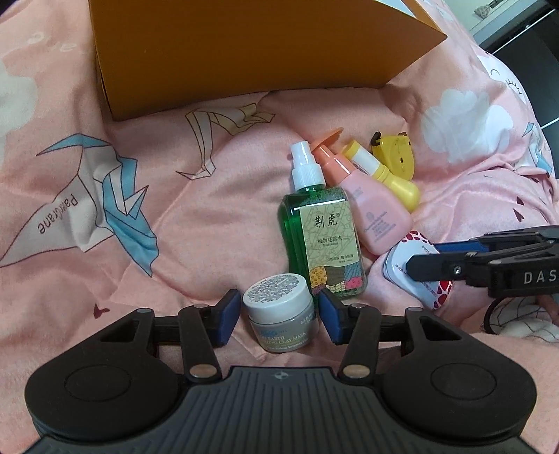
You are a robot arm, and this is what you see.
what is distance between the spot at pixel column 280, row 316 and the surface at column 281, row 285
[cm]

Approx. 1.8 cm

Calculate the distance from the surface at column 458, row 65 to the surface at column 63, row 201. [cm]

Approx. 39.6 cm

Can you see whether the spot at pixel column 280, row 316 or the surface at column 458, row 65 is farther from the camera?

The surface at column 458, row 65

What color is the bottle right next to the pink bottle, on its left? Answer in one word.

Green

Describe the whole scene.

Several small items, including a green spray bottle, a pink bottle and a small round container with a white lid, lie on wrinkled pink fabric printed with birds and flowers. Part of a brown box is at the top of the photo. Black gripper parts reach in from the bottom, and another black gripper on the right is by a white object with a red and white pattern.

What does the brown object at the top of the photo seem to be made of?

Cardboard

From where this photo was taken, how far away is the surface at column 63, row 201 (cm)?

Approx. 10.5 cm

